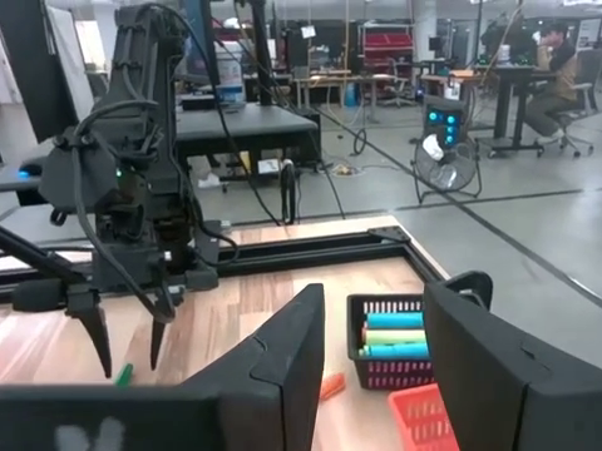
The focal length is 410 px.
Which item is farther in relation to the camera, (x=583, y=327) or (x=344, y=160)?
(x=344, y=160)

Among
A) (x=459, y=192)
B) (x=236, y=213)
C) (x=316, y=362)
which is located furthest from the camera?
(x=459, y=192)

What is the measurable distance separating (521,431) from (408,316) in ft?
1.380

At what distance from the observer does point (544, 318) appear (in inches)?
70.97

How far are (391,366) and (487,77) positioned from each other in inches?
178.90

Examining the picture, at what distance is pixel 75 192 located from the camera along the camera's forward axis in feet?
1.185

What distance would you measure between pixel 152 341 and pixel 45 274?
274mm

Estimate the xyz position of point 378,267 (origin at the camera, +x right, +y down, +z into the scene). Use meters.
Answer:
(0.124, 0.067, 0.644)

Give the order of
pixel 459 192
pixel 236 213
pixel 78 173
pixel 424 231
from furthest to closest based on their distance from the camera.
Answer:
pixel 459 192 > pixel 236 213 > pixel 424 231 > pixel 78 173

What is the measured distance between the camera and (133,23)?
51.5 centimetres

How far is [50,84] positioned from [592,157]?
523.7 centimetres

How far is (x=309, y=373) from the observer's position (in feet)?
0.259

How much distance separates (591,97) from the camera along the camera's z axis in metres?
4.336

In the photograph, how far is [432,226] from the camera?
2825 mm

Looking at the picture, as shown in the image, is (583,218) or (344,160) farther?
(344,160)

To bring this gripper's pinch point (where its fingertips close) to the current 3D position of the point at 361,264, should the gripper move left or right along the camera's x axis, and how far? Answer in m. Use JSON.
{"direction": "right", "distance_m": 0.079}

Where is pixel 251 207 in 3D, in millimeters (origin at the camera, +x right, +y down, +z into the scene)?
(-370, -138, 3141)

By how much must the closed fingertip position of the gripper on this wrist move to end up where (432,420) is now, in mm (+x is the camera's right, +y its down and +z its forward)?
(94, 151, 235)

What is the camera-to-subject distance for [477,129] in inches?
174.40

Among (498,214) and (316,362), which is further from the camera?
(498,214)

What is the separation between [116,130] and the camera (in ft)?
1.463

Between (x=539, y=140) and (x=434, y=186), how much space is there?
81.78 inches

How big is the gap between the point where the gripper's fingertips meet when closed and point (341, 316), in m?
0.436

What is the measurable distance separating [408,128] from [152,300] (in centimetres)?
516.6

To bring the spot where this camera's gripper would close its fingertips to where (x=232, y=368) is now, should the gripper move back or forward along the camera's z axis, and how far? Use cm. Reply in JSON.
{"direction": "back", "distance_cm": 4.4}

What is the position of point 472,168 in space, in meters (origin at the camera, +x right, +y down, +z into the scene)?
(1.401, -0.467, 3.212)

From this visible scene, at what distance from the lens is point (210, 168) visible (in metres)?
3.674
